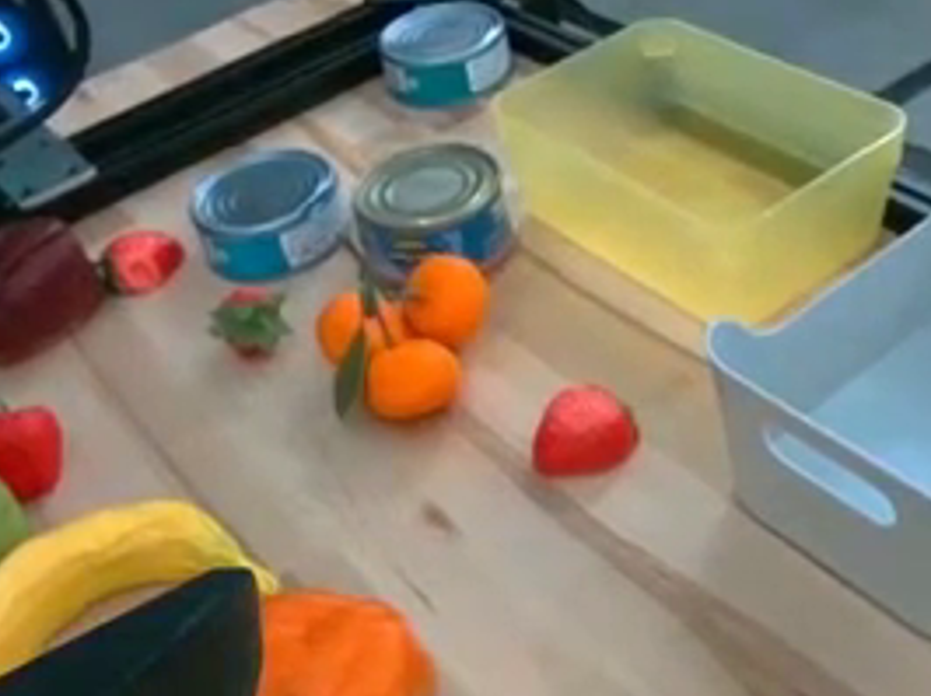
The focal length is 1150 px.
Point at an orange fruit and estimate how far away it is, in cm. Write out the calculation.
Pixel: (414, 372)
Edge pixels: (369, 381), (460, 381)
Size in pixels = 460 - 369 = 91 px
Physical size: about 4.0 cm
Distance from the camera = focal length * physical size / size in pixels = 1150 * 4.0 / 91 = 50.5 cm
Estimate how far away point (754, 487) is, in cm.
44.4
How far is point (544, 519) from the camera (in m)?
0.475
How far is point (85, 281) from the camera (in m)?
0.609
